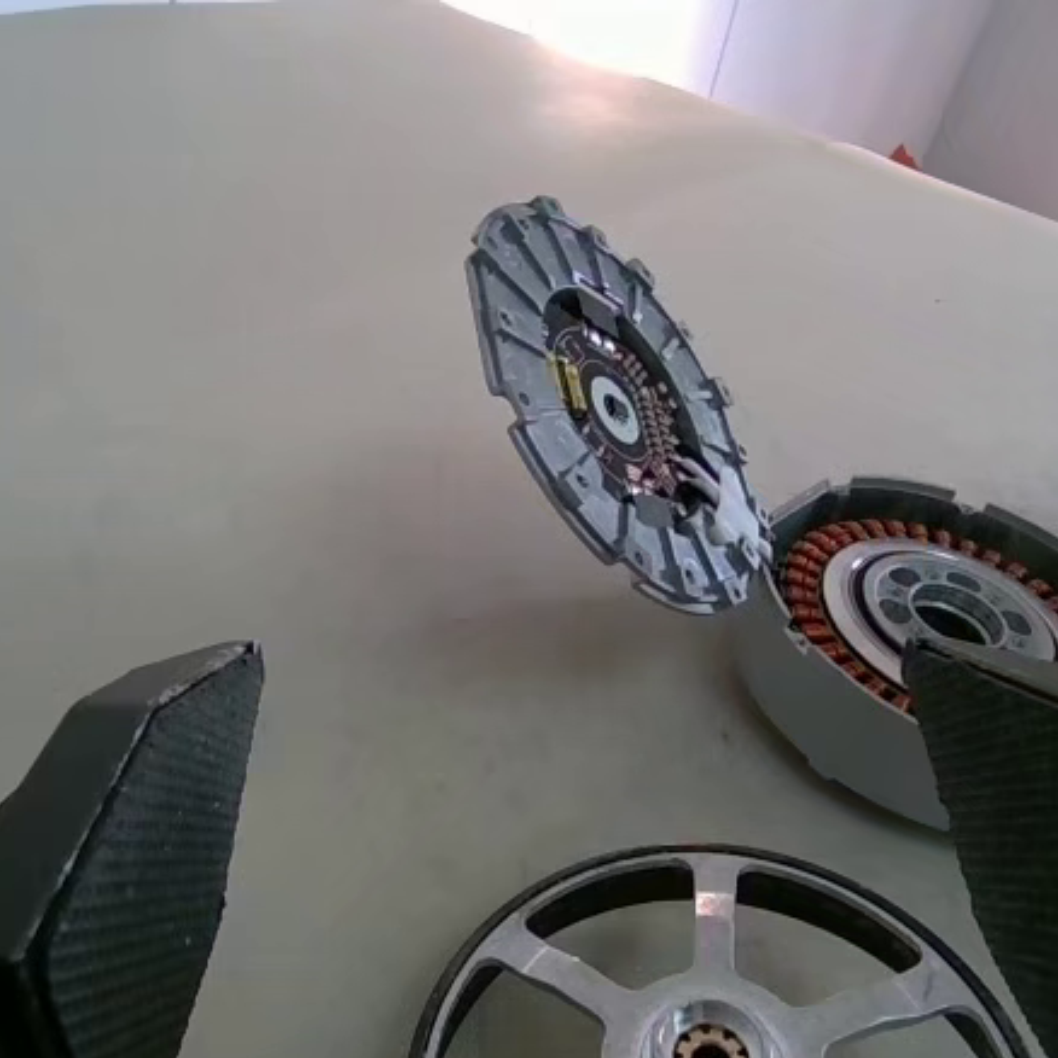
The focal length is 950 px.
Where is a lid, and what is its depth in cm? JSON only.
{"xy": [605, 385], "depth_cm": 20.3}
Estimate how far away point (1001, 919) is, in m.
0.09
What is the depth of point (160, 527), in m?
0.23
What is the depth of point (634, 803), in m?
0.19
